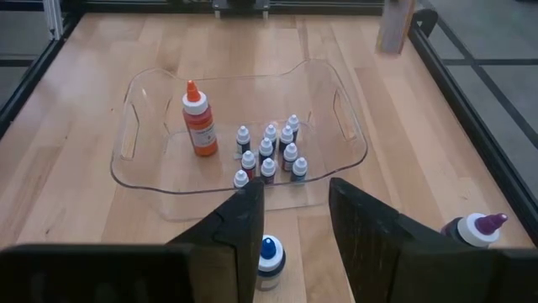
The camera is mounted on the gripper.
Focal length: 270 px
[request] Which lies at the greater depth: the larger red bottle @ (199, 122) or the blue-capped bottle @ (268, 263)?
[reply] The larger red bottle.
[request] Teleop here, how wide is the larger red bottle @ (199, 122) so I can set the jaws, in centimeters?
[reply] Around 3.3 centimeters.
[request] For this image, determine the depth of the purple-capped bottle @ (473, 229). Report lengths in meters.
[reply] Around 0.253 meters.
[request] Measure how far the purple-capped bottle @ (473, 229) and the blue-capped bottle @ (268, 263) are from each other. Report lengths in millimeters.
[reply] Around 194 millimeters.
